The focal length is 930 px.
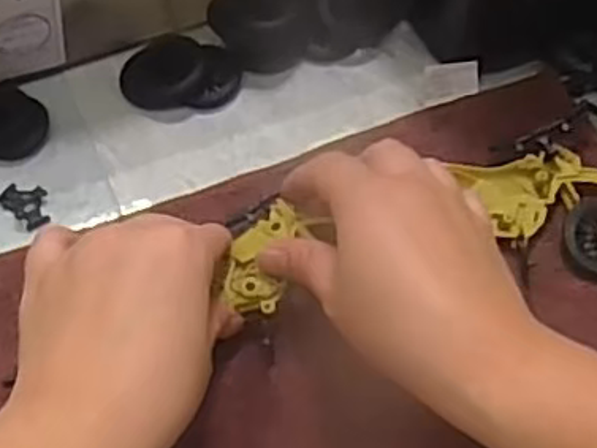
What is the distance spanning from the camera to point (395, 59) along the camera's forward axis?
506mm

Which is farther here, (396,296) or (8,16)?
(8,16)

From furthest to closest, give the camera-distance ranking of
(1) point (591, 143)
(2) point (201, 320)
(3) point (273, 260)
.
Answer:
(1) point (591, 143)
(3) point (273, 260)
(2) point (201, 320)

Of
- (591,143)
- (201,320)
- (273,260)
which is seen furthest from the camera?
(591,143)

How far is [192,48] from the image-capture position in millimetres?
485

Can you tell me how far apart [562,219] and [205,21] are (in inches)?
8.02

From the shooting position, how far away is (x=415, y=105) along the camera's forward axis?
490 millimetres

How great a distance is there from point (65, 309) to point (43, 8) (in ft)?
0.612

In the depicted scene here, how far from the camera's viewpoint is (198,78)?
48.4cm

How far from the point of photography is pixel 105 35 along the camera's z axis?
18.99 inches

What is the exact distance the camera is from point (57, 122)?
1.553ft

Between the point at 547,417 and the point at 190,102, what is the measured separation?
0.256 m

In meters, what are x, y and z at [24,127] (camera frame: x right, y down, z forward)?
(-0.140, -0.050, 0.469)

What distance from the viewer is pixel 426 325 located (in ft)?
1.074

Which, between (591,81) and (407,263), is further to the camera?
(591,81)

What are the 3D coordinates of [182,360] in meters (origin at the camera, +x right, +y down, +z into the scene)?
(-0.040, 0.047, 0.315)

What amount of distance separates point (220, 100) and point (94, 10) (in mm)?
79

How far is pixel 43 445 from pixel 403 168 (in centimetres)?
17.6

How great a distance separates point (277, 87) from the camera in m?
0.497

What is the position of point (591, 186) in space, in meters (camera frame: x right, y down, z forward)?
(0.136, -0.017, 0.452)

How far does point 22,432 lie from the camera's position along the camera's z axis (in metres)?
0.284

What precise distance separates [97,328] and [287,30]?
242 mm
